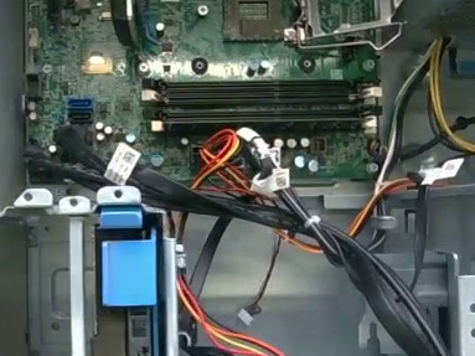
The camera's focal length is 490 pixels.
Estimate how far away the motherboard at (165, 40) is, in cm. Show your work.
Actual size ~ 23.4 cm
Endpoints: (27, 40), (372, 40)
Size in the image = 372 - 27 = 345 px
Depth = focal length * actual size / size in the image = 490 * 23.4 / 345 = 33.2 cm
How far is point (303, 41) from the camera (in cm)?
33.7
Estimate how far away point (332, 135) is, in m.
0.341
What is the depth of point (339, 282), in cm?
35.7
